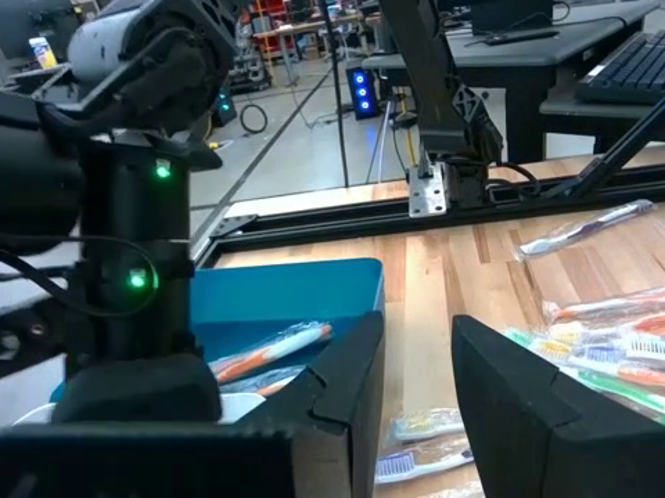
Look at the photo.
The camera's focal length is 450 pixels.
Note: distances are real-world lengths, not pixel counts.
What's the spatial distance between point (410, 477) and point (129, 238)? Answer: About 23.8 centimetres.
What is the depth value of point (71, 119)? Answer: About 21.9 centimetres.
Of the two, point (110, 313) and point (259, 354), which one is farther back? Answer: Point (259, 354).
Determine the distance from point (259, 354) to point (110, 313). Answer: About 22.4 centimetres.
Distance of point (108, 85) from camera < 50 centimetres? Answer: Yes.
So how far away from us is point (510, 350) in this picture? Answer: About 8.1 centimetres.
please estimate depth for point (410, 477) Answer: About 30.7 centimetres.
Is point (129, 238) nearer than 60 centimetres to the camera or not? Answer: Yes.
